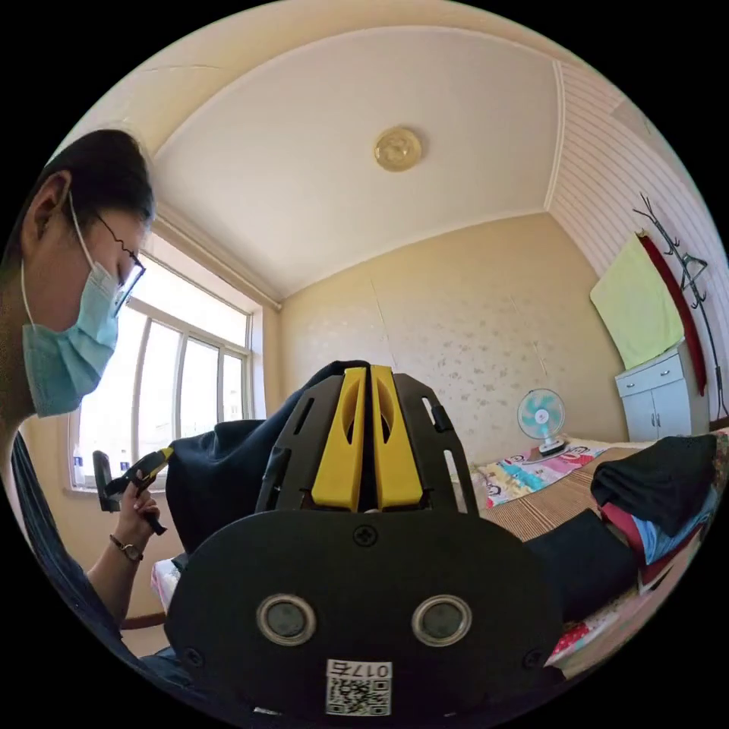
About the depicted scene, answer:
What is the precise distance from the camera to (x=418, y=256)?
246.0 cm

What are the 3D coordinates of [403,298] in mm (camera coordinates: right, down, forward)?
(464, -911, 2460)

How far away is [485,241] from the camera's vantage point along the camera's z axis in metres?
2.11

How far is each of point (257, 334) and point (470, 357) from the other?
9.456 ft

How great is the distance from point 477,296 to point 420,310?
67.9 cm

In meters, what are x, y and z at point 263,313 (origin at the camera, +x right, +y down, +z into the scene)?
(-1.552, -0.920, 2.976)

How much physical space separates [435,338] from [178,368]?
2859 mm

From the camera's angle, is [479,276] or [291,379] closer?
[479,276]

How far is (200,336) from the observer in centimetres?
213.5

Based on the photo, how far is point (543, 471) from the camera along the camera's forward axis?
1.12 meters

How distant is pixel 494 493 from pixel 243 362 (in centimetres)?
324.3

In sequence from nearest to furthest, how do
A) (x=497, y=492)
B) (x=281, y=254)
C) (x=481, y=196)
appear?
(x=497, y=492) < (x=481, y=196) < (x=281, y=254)

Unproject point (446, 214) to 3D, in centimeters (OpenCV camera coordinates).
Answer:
(102.1, -198.2, 211.7)

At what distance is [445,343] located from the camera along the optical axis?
220.4 centimetres

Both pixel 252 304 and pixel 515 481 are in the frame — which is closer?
pixel 515 481

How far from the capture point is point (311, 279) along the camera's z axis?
10.089ft

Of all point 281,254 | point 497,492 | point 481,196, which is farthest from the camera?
point 281,254

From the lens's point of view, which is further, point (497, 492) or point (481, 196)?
point (481, 196)

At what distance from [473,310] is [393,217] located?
1476mm

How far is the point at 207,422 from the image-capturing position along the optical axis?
1.97 metres

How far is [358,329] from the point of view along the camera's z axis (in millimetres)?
2649

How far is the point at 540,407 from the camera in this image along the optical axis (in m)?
1.46

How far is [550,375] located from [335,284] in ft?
9.63
